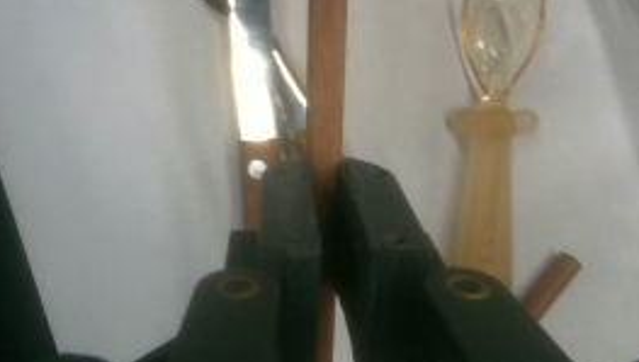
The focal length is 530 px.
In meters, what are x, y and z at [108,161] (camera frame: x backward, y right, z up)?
(-0.170, -0.070, 0.006)

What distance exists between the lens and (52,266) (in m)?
0.166

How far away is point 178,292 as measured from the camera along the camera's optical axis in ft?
0.567

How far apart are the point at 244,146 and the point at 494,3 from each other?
10.8cm

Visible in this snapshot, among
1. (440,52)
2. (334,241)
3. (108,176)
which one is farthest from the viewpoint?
(440,52)

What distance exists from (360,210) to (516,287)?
13.7 centimetres

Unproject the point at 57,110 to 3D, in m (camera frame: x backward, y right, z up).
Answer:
(-0.167, -0.087, 0.023)

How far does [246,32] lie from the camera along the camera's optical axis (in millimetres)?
172

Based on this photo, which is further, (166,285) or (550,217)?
(550,217)

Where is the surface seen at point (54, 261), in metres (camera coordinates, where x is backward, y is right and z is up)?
(-0.166, -0.086, -0.026)

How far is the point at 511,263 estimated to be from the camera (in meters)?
0.187

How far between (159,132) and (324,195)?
0.100 m

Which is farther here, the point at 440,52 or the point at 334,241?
the point at 440,52

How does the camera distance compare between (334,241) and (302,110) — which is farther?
(302,110)

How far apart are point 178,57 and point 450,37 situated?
98mm

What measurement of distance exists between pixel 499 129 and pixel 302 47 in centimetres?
7.4

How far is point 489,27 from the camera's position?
197 millimetres

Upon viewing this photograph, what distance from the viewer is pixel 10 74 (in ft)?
0.541

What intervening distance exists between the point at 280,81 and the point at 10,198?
96 millimetres

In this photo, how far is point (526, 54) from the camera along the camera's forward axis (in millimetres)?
199

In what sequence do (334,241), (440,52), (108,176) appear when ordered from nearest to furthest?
1. (334,241)
2. (108,176)
3. (440,52)

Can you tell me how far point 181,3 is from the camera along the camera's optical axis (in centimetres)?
17.6

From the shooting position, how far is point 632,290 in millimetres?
203
